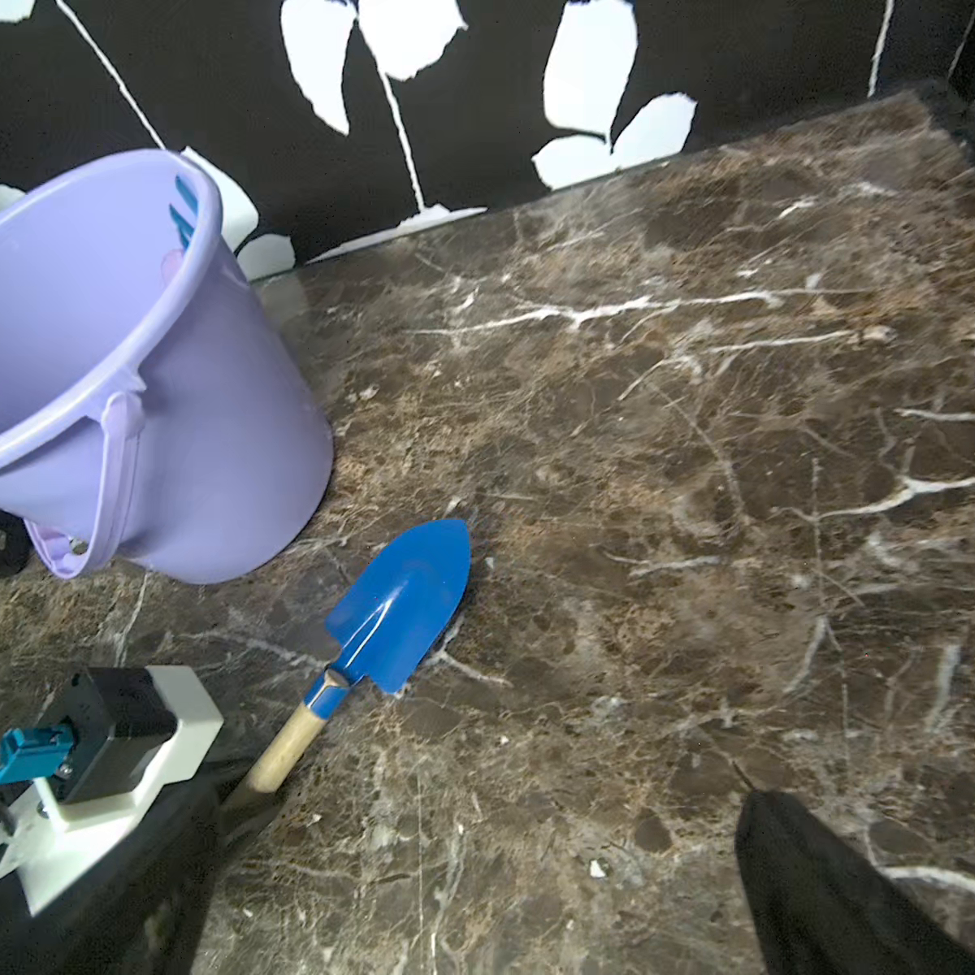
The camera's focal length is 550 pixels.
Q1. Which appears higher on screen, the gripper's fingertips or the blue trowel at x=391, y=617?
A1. the blue trowel at x=391, y=617

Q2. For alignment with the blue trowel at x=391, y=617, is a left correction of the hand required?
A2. yep

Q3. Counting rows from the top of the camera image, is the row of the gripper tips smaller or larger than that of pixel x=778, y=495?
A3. larger

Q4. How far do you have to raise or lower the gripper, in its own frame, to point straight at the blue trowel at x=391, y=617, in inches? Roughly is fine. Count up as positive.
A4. -4

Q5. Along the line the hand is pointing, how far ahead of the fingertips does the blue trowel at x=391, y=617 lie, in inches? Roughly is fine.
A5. 7

